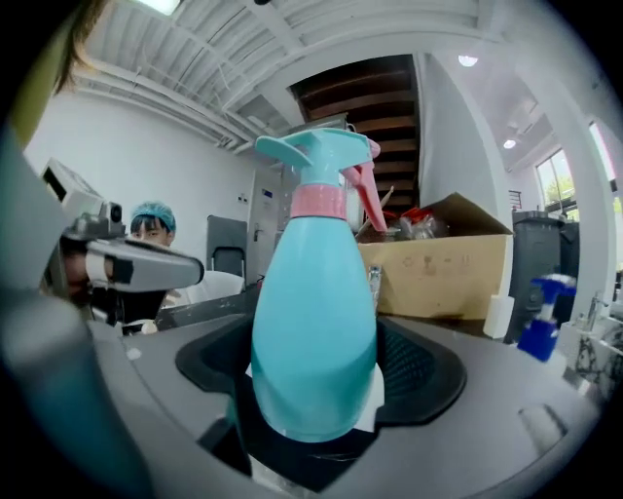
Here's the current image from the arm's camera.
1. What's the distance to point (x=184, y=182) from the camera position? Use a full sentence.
The range from the camera to point (x=184, y=182) is 56.0 inches.
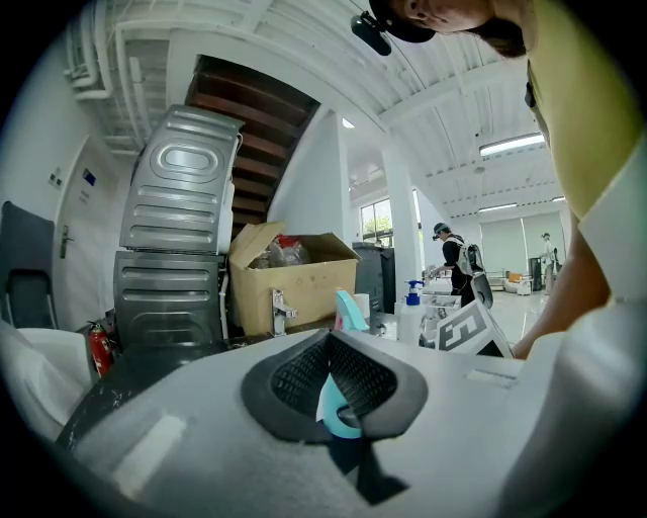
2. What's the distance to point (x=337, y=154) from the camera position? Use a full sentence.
The range from the camera to point (x=337, y=154) is 46.3 inches.
